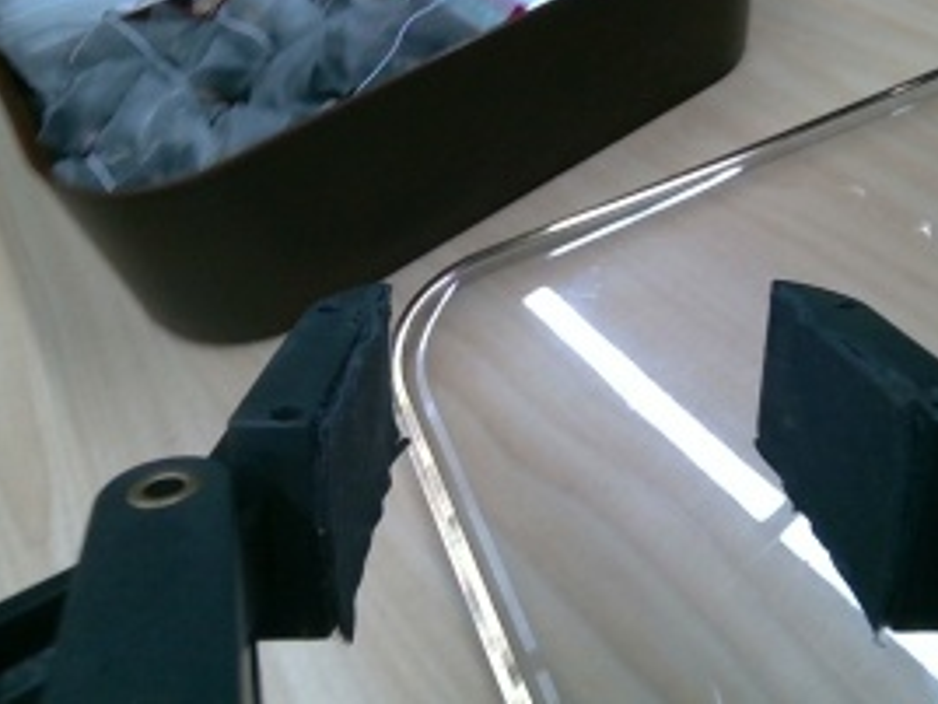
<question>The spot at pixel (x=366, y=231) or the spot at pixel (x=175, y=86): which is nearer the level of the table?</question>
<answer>The spot at pixel (x=366, y=231).</answer>
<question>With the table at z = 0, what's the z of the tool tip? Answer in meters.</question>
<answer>0.084 meters.</answer>
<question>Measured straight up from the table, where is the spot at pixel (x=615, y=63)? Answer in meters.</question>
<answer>0.033 meters.</answer>
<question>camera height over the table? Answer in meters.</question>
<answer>0.173 meters.</answer>
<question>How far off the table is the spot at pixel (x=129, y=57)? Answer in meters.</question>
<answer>0.055 meters.</answer>
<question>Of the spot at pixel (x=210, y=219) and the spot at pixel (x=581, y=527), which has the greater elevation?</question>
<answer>The spot at pixel (x=210, y=219).</answer>
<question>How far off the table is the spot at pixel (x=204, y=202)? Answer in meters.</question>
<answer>0.056 meters.</answer>
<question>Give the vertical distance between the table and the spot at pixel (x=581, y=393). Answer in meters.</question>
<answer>0.000 meters.</answer>
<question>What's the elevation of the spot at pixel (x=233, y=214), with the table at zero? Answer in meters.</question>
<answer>0.049 meters.</answer>
